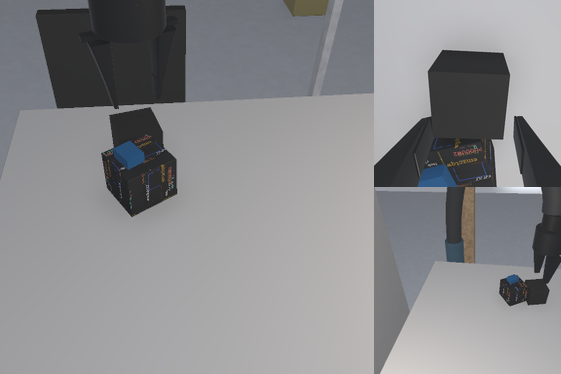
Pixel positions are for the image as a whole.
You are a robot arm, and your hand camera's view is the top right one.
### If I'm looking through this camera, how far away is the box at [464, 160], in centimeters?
Approx. 18.0 cm

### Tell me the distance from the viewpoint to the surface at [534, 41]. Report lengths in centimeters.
Approx. 19.1 cm

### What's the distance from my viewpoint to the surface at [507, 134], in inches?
Approx. 9.5 in

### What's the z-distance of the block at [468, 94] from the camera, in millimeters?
Approx. 156 mm

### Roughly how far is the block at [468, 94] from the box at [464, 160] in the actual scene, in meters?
Approx. 0.062 m

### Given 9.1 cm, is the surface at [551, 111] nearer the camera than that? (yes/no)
No

